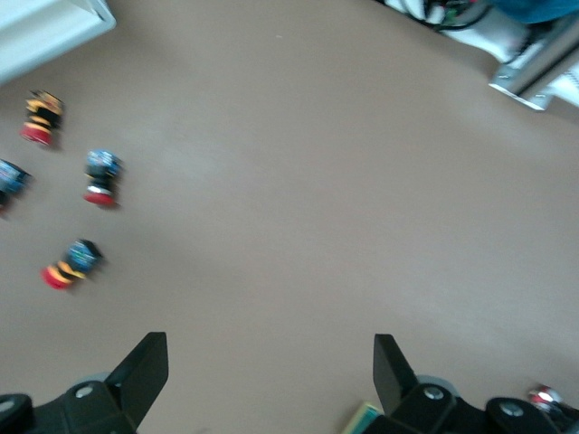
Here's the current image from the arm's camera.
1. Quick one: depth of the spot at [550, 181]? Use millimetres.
503
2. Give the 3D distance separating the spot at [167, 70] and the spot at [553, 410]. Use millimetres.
731
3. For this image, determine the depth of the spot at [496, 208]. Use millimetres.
503
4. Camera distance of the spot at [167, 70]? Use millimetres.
563
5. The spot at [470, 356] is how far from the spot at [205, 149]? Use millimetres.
486
